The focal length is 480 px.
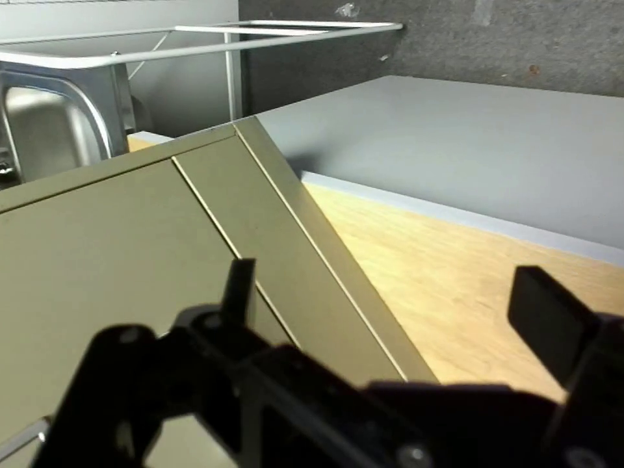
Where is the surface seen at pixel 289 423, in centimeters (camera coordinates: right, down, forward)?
(-0.4, 3.4, 8.4)

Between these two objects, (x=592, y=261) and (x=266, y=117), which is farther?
(x=266, y=117)

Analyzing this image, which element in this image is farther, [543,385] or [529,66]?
[529,66]

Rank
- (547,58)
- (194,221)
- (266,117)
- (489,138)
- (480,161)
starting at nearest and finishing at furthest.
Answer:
(194,221) → (480,161) → (489,138) → (266,117) → (547,58)

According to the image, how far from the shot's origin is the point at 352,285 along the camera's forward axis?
47.7cm

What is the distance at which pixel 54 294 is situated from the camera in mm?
309

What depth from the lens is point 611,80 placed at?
114.8 cm

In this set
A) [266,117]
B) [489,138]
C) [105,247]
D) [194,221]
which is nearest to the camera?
[105,247]

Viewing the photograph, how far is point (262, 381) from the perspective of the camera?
88mm

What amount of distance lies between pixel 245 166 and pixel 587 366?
1.305ft

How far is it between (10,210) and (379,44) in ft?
4.271

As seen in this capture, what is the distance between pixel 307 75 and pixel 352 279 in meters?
1.263

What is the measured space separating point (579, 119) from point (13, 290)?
87.8cm

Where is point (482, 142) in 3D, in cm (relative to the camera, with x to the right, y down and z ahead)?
(25.5, -13.8, 73.3)

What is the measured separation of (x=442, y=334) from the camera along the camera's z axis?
0.464 metres

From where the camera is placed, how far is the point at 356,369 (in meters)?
0.434

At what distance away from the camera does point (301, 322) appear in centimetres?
42.1

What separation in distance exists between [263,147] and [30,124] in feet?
2.055

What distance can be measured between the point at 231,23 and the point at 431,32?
71.6 centimetres

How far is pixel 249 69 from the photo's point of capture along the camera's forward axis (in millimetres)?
1737

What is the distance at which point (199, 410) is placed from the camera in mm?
115

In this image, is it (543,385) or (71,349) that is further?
(543,385)

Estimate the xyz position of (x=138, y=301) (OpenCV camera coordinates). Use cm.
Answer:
(-12.7, 4.9, 34.1)
